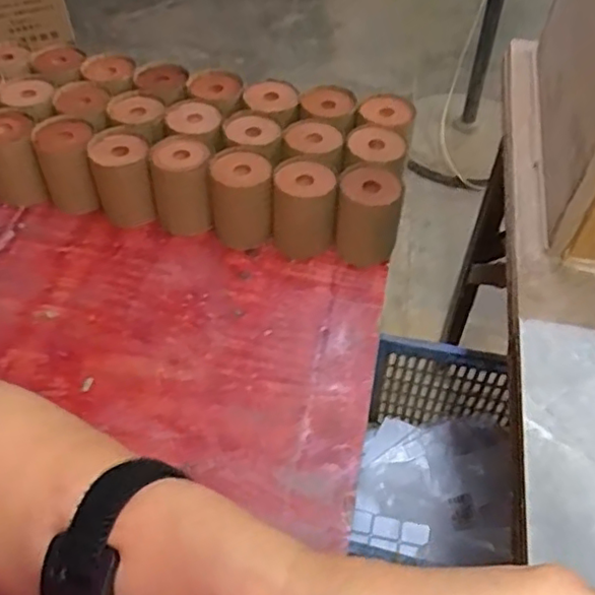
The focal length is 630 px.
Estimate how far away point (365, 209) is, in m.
0.823
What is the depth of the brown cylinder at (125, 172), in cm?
89.1
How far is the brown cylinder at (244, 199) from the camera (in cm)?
87.3
